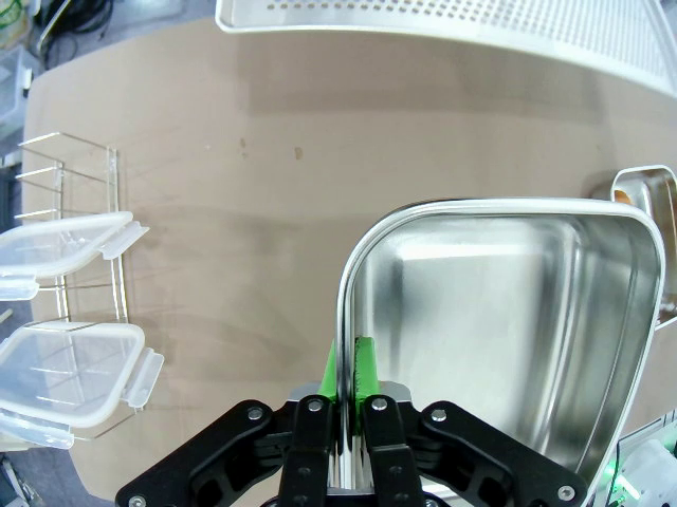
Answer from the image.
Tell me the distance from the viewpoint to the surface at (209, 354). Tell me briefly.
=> Roughly 37.6 centimeters from the viewpoint.
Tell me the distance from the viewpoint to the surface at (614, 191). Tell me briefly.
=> Roughly 34.8 centimeters from the viewpoint.
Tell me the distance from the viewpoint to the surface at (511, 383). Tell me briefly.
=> Roughly 20.6 centimeters from the viewpoint.
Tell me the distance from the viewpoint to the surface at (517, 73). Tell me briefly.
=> Roughly 36.9 centimeters from the viewpoint.
